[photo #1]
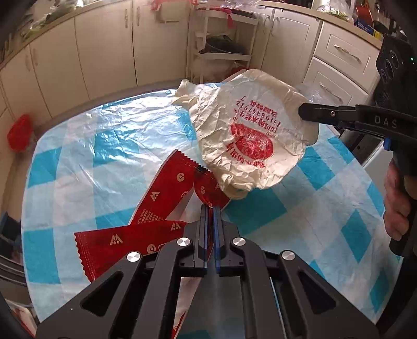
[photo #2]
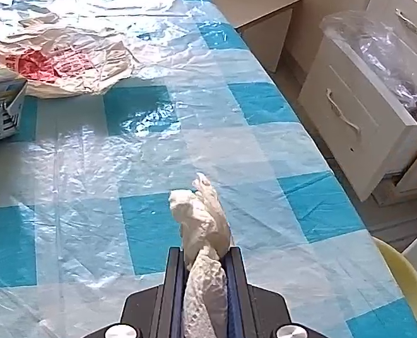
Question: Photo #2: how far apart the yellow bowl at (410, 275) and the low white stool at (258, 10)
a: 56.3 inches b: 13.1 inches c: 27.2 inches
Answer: c

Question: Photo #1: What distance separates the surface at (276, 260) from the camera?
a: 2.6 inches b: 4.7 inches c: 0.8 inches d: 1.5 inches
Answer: a

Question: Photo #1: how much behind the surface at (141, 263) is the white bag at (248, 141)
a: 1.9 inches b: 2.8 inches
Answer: b

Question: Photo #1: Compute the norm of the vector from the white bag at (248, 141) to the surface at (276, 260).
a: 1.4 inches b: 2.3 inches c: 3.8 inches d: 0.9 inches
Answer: c

